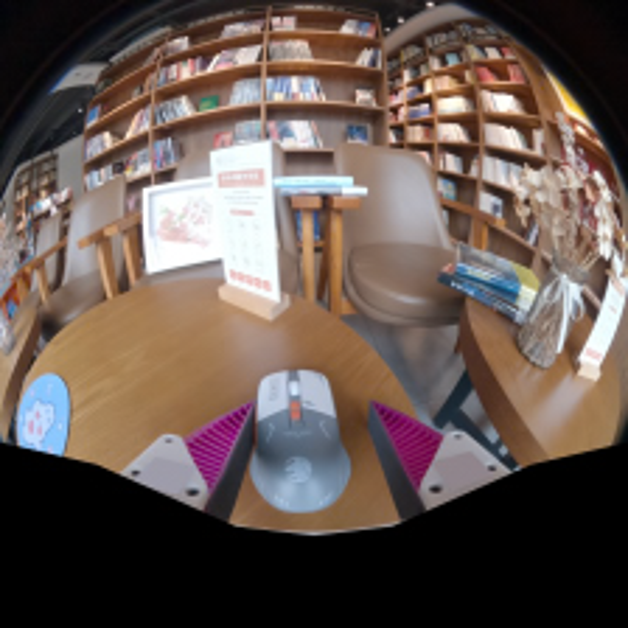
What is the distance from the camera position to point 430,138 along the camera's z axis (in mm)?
2199

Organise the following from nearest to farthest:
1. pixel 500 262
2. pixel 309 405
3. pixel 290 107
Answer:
pixel 309 405, pixel 500 262, pixel 290 107

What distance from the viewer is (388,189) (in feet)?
2.774

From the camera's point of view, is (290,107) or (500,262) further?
(290,107)

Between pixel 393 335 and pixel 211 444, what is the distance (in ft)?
4.011

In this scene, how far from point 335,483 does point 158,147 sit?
2.091 metres

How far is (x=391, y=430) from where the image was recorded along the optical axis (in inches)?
4.61

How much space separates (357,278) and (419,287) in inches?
6.55

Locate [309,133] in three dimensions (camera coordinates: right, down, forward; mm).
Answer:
(-30, -1236, 1353)

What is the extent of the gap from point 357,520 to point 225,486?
109mm

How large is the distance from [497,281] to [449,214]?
2609mm

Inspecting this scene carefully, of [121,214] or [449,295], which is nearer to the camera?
[449,295]

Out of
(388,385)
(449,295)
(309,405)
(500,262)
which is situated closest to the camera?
(309,405)

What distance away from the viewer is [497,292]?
345 millimetres

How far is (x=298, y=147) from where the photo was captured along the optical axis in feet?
4.605

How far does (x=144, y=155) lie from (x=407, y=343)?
2266 millimetres

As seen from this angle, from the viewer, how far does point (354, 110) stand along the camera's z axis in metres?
1.354

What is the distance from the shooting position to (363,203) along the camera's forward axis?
0.843 metres

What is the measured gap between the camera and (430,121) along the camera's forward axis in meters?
2.025

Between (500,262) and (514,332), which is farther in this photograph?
(500,262)

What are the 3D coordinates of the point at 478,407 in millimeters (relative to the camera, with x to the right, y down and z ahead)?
(657, 381, 764)

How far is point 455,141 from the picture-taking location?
1.654 meters

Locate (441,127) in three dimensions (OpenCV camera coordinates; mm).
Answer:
(1396, -2032, 1793)
